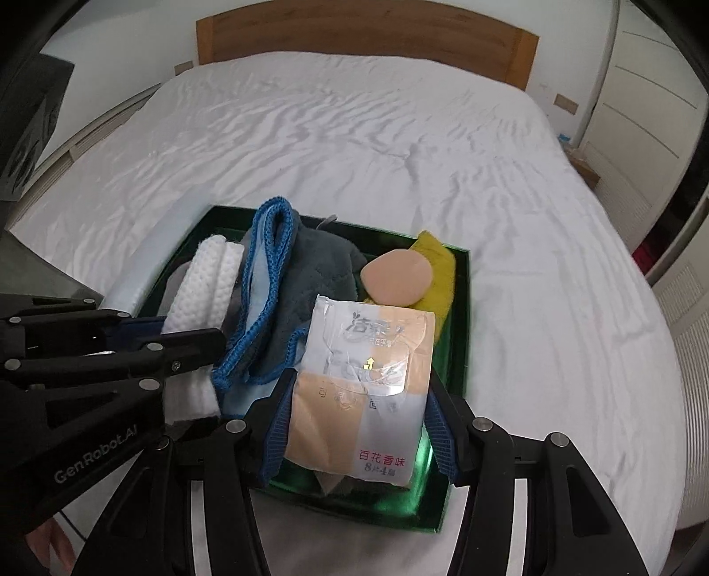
Question: If you stretched a string from the tissue pack at (362, 389) straight to the green tray at (461, 310), how long would it be in metres? No need to be exact. Number only.
Answer: 0.13

Question: Please give distance of the point at (457, 111) from the point at (419, 501). Give it in metres. No need to be exact. Number only.
Answer: 0.79

Question: The green tray at (461, 310) is how far from the camera in metres? No need to be exact. Number only.
Answer: 0.19

Question: Kindly provide the distance between the point at (298, 447) and the point at (505, 373). Give it in metres. No need to be exact. Number only.
Answer: 0.16

Question: Estimate the camera's range to the tissue pack at (362, 389). Give it in metres. No need to be exact. Number only.
Answer: 0.10

Question: quick q: the point at (457, 111) under 0.2 m from the cam? (yes/no)
Answer: No

